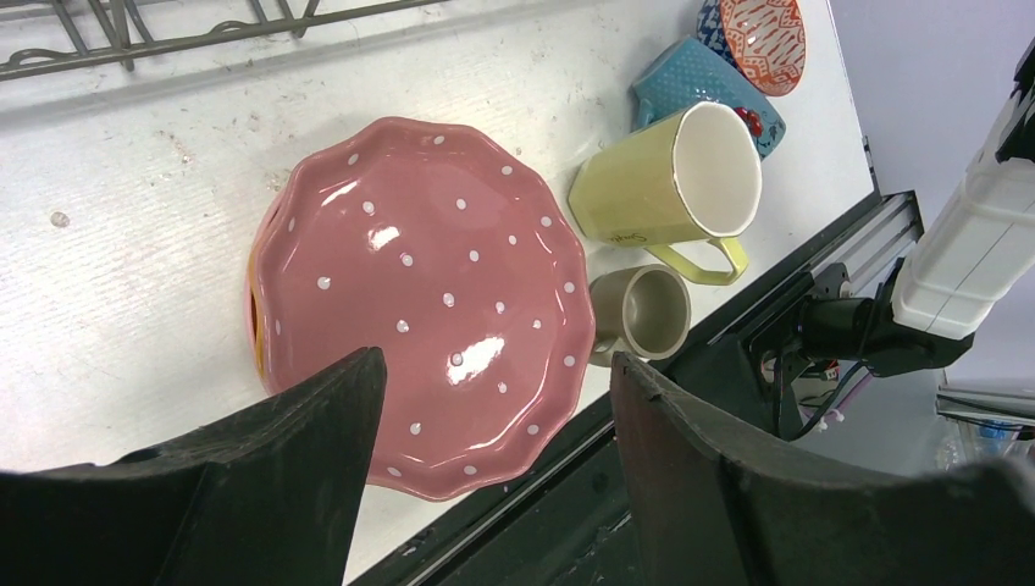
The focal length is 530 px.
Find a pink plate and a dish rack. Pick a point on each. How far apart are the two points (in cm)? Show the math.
Pink plate: at (419, 259), depth ≈ 28.2 cm
Dish rack: at (33, 61), depth ≈ 23.5 cm
Gap across the image ≈ 18.6 cm
Depth gap = 28.2 - 23.5 = 4.7 cm
Straight-line distance = sqrt(gap across the image^2 + depth gap^2) = sqrt(18.6^2 + 4.7^2) = 19.2 cm
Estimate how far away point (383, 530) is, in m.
0.318
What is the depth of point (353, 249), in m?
0.261
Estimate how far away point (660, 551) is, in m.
0.098
